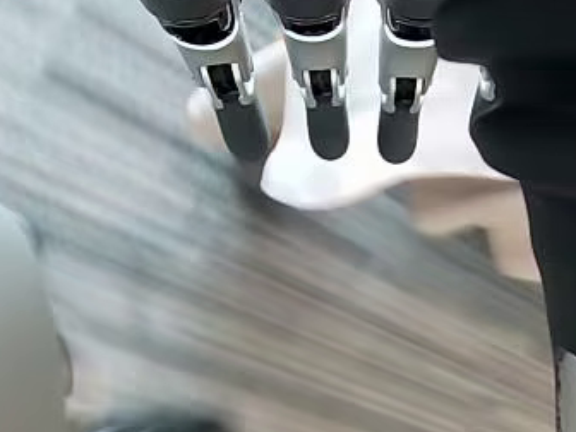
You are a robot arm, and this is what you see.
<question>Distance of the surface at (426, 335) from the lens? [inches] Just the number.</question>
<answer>27.7</answer>
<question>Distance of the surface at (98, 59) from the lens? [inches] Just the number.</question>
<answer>22.7</answer>
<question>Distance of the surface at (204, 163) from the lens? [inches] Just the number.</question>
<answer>24.1</answer>
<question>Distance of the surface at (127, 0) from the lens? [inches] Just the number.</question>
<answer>22.9</answer>
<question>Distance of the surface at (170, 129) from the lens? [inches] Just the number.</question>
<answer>23.6</answer>
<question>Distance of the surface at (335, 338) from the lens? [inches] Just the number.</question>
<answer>26.0</answer>
